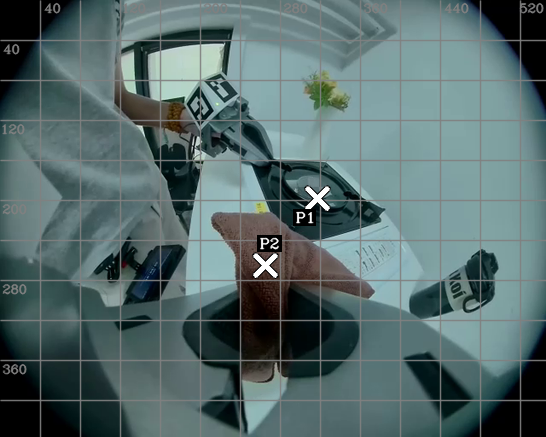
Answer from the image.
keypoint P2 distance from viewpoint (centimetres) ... 8.2
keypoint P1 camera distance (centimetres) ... 22.2
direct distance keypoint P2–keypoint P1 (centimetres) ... 17.7
